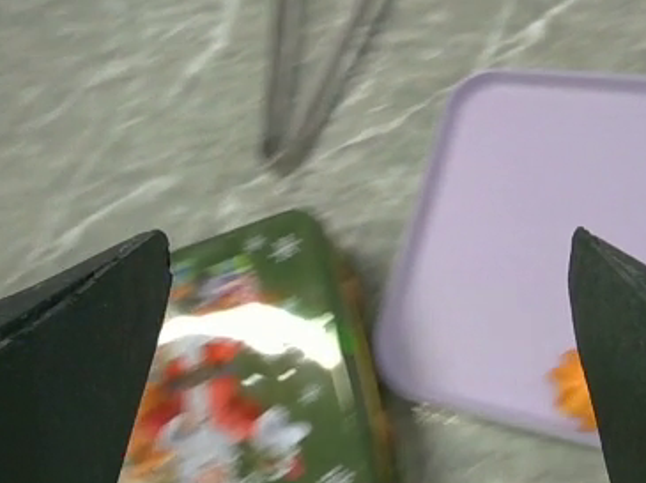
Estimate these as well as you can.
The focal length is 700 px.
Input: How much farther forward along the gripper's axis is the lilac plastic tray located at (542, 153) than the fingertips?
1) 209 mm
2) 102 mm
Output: 1
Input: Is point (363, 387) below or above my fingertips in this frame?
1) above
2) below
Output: 2
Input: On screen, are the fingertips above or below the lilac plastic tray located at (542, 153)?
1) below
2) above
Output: 1
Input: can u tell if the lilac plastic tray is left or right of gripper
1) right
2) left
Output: 1
